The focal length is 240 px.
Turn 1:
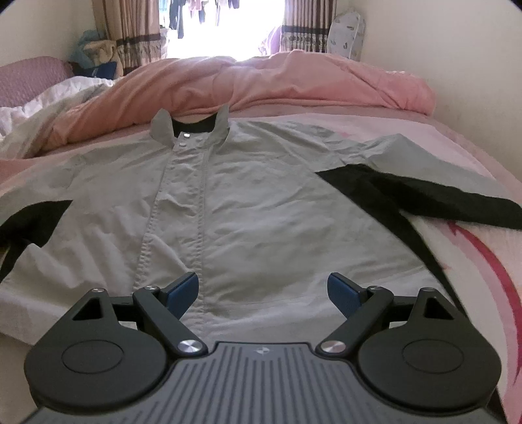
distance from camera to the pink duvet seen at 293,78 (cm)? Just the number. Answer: 66.3
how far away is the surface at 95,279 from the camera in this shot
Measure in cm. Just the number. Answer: 17.7
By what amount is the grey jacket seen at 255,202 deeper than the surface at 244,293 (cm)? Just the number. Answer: 8.6
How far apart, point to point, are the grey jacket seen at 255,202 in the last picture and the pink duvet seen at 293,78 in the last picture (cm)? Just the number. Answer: 58.6
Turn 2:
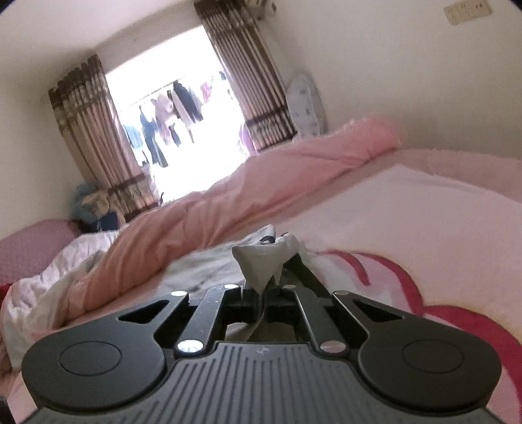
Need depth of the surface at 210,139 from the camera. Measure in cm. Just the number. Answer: 299.5
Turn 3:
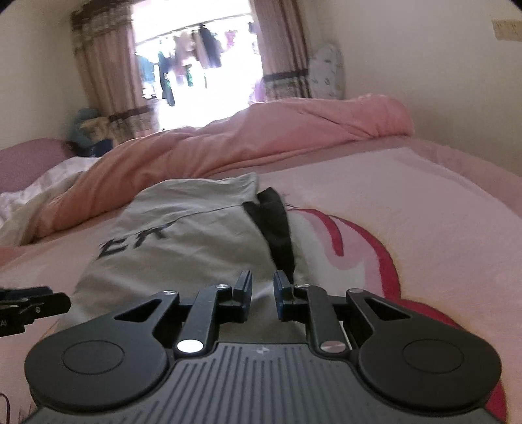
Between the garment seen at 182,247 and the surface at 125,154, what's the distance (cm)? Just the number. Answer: 57.1
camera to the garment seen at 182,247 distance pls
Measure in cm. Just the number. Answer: 24.3
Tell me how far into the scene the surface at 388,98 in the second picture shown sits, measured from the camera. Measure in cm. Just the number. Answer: 127.1
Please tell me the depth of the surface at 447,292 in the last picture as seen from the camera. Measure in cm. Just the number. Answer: 17.3
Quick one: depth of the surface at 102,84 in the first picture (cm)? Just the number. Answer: 64.7
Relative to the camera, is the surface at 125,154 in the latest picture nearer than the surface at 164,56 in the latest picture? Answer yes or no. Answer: yes
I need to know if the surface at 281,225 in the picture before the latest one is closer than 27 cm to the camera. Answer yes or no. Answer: no
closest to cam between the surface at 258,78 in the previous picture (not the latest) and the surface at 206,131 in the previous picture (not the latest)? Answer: surface at 258,78 in the previous picture (not the latest)
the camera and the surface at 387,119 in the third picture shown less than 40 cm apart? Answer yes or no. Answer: no
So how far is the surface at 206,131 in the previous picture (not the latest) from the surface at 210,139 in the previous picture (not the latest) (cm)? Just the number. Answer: 12.1
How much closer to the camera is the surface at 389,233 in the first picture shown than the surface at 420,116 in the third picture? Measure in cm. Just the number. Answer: 93.8
